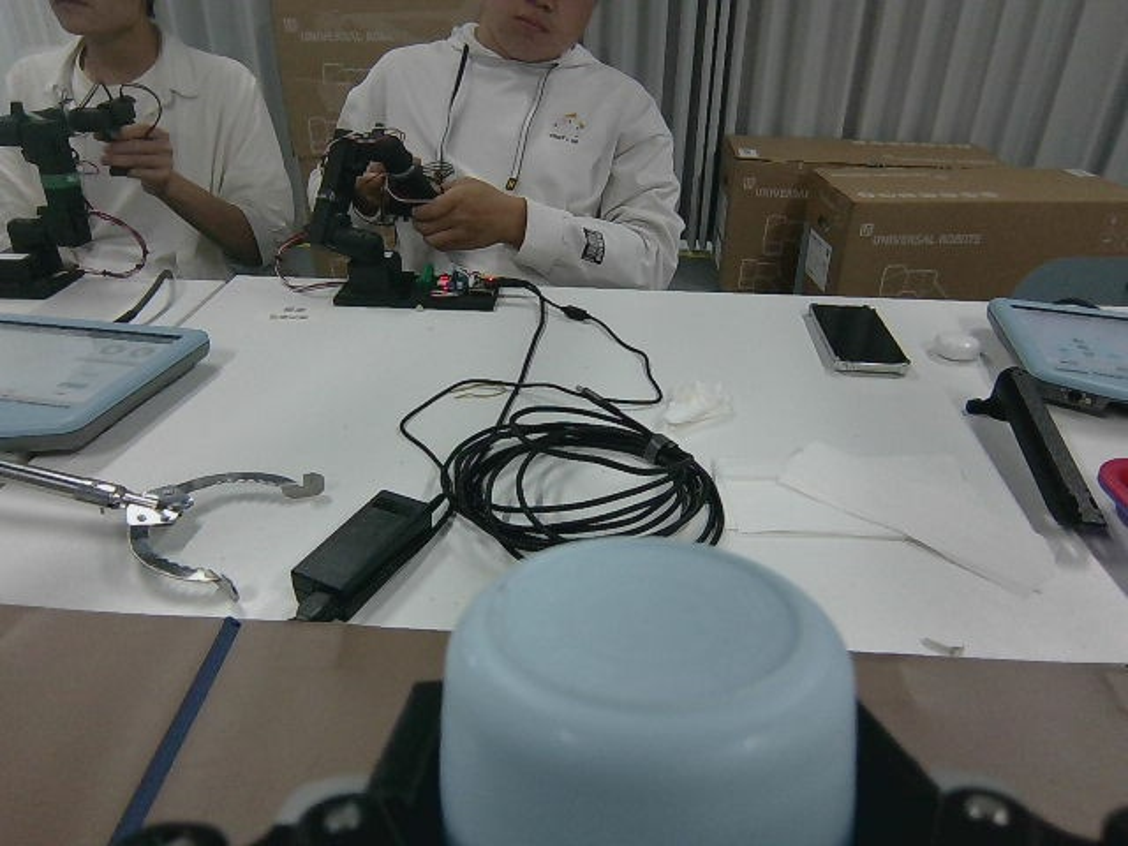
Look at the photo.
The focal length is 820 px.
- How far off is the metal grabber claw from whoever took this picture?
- 62.6 cm.
